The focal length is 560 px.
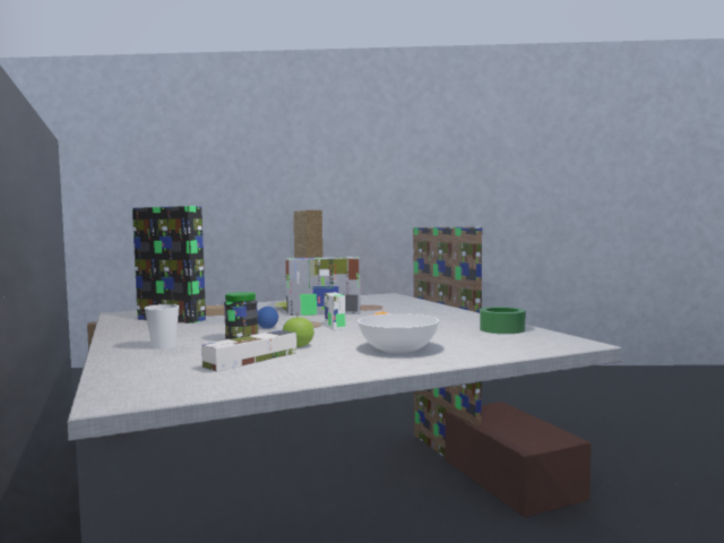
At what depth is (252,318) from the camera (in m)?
1.225

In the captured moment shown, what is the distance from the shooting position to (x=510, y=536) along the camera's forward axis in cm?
204.0

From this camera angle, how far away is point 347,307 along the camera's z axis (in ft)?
5.202

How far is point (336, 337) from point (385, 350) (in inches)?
7.78

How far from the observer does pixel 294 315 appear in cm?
158.1

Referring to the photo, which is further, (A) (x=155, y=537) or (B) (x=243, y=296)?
(A) (x=155, y=537)

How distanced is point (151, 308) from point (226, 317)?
16.0 cm

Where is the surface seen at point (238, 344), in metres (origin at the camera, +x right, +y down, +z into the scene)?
(-0.223, 0.132, 1.010)

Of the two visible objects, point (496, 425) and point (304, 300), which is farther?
point (496, 425)

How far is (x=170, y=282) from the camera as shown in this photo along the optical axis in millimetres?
1491

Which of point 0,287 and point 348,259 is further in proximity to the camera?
point 348,259

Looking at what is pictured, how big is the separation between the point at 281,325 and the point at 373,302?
465 millimetres

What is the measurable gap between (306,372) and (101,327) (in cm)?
74.2

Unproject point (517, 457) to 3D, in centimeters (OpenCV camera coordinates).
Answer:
(60.7, 72.7, 218.7)

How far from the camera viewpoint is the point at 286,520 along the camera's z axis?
7.126ft

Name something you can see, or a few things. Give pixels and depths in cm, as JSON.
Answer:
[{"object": "box", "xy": [248, 350], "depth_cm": 102.7}, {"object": "jar", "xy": [240, 315], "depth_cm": 120.9}, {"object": "bowl", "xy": [398, 335], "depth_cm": 105.7}]

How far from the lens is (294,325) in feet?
3.758

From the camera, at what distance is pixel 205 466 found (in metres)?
2.675
